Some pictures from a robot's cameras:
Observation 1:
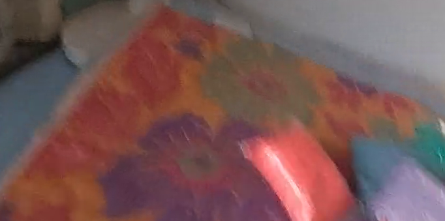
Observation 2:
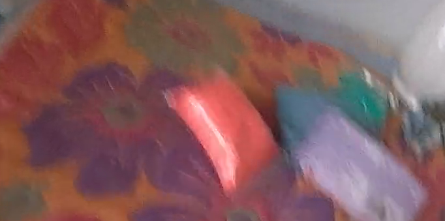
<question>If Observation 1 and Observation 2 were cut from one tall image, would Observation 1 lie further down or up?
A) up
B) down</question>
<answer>A)</answer>
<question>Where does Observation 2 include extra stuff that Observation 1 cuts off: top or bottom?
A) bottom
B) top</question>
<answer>A)</answer>
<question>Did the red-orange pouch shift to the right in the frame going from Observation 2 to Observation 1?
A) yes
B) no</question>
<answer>A)</answer>
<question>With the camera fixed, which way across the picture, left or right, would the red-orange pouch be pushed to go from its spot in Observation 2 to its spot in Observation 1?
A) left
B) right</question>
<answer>B)</answer>
